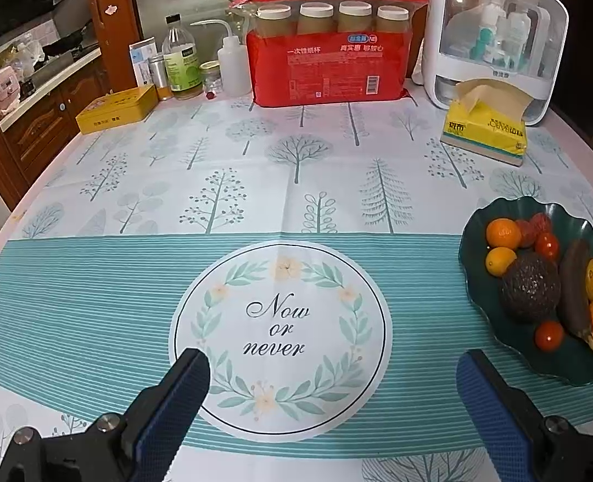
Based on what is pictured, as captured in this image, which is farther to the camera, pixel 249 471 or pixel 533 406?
pixel 249 471

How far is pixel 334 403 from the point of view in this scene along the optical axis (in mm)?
244

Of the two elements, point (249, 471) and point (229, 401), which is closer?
point (249, 471)

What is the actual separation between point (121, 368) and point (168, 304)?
82 millimetres

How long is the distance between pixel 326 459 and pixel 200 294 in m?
0.20

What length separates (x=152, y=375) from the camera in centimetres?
26.9

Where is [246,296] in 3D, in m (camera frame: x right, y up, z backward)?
(-0.049, -0.053, -0.321)

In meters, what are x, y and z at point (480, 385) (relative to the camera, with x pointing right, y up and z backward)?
(0.055, -0.043, -0.085)

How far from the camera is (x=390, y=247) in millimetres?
349

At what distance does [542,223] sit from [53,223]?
2.238ft

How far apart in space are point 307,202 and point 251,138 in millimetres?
190

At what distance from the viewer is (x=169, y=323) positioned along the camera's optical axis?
306 mm

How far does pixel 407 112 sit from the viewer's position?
1.850 ft

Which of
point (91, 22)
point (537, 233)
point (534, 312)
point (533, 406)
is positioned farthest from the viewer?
point (91, 22)

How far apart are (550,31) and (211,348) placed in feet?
2.36

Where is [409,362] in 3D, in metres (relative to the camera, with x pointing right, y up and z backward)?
(0.095, -0.102, -0.260)

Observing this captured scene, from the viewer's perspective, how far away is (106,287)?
1.119ft

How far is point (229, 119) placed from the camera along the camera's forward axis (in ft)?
1.91

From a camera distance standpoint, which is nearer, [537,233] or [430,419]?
[430,419]

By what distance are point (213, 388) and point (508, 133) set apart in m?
0.51

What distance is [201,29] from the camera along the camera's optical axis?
0.60 metres

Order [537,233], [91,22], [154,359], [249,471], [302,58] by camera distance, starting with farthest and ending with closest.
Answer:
[91,22] → [302,58] → [537,233] → [154,359] → [249,471]

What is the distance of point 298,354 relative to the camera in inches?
10.87
